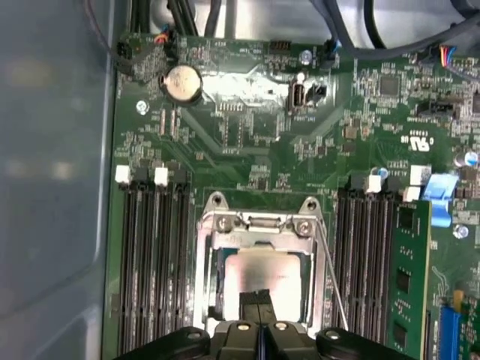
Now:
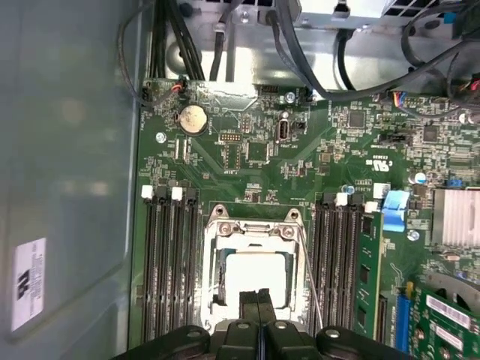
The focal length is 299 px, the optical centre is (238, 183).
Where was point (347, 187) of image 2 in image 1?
[379, 170]
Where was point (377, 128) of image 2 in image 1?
[415, 97]
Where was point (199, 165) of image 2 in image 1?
[190, 142]
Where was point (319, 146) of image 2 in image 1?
[342, 119]
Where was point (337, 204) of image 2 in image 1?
[368, 190]
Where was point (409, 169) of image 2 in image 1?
[455, 148]
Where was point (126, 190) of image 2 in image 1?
[97, 174]
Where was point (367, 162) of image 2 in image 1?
[402, 139]
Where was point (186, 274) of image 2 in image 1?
[174, 281]
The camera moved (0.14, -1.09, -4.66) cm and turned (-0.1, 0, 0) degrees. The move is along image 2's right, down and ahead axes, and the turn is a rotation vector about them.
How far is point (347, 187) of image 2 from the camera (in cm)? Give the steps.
Match in image 1: (379, 170)
Lens distortion: small
Corrected for the turn = (379, 170) rotated by (0.1, 0, 0) degrees = (379, 169)
Parallax in x = 379 − 347 = 32 px
Pixels from centre = 379 − 238 = 141 px
Depth = (focal length × move right − pixels from centre × move ahead) ÷ parallax = (299 × 0.14 − 141 × (-4.66)) ÷ 32 = (41.86 − (-657.06)) ÷ 32 = 698.92 ÷ 32 = 21.8 cm
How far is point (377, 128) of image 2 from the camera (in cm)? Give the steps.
Match in image 1: (415, 97)
Lens distortion: small
Corrected for the turn = (415, 97) rotated by (0.1, 0, 0) degrees = (415, 96)
Parallax in x = 415 − 377 = 38 px
Pixels from centre = 415 − 238 = 177 px
Depth = (focal length × move right − pixels from centre × move ahead) ÷ parallax = (299 × 0.14 − 177 × (-4.66)) ÷ 38 = (41.86 − (-824.82)) ÷ 38 = 866.68 ÷ 38 = 22.8 cm
